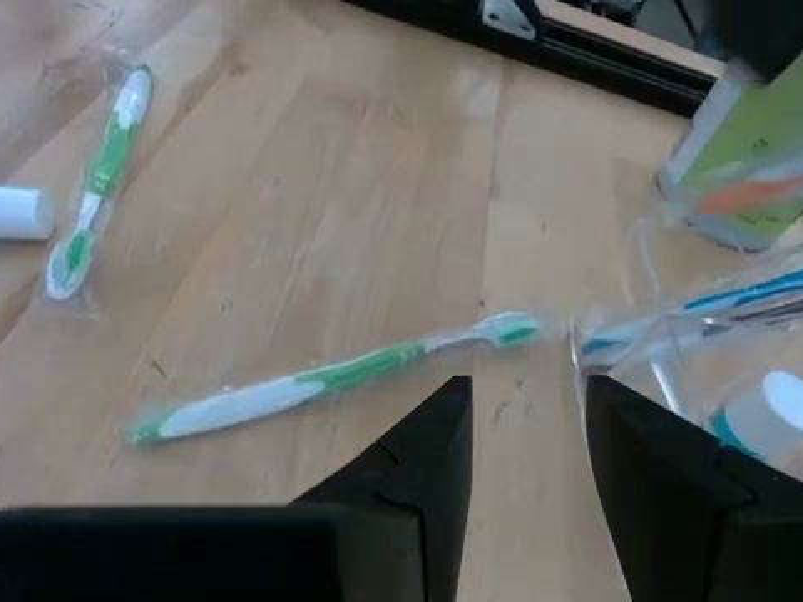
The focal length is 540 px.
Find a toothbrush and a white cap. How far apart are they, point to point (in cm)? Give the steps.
Toothbrush: pixel (245, 403), depth ≈ 21.4 cm
White cap: pixel (14, 209), depth ≈ 22.4 cm
Difference across the image ≈ 12.8 cm
Depth difference = 22.4 - 21.4 = 1.0 cm
Distance = √(difference across the image² + depth difference²) = √(12.8² + 1.0²) = 12.8 cm
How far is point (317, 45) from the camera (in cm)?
41.2
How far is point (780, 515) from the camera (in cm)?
5.6
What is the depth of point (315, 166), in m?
0.323
